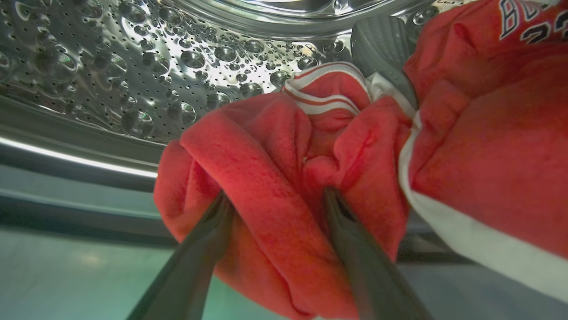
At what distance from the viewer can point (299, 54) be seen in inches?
10.37

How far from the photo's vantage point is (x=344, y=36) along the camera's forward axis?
10.22 inches

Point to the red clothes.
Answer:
(466, 146)

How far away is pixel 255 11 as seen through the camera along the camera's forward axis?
25.7 centimetres

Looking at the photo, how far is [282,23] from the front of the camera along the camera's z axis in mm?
263

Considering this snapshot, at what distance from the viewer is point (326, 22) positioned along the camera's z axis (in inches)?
10.19

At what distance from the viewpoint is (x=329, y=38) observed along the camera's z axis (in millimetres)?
263

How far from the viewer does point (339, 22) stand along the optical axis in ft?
0.84

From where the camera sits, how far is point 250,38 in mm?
263

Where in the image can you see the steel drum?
(132, 66)
